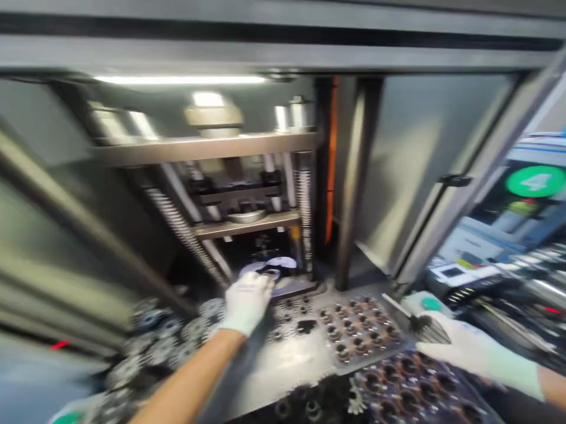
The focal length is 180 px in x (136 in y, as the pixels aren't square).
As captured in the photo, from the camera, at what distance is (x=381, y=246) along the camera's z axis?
22.87 inches

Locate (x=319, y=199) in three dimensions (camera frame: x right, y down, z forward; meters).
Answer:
(0.099, -0.046, 0.486)

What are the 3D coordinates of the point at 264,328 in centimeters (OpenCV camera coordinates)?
(-5.1, 44.6, 54.5)

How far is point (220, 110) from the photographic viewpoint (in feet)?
0.80

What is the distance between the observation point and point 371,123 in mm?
237

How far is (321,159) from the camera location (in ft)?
1.35

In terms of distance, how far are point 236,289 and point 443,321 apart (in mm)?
393

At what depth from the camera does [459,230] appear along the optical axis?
890mm

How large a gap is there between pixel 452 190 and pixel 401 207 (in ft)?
0.67

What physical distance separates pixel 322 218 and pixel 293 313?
0.35 metres

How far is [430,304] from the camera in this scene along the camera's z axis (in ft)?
1.30

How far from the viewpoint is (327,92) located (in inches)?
12.89

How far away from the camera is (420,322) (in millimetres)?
314

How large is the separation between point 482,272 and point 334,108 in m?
0.71

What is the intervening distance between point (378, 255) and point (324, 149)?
1.648 ft

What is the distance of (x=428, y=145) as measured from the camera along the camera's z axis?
0.33 meters

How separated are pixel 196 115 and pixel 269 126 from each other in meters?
0.10

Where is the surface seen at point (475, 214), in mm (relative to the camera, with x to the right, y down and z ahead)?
(944, 15, 794)
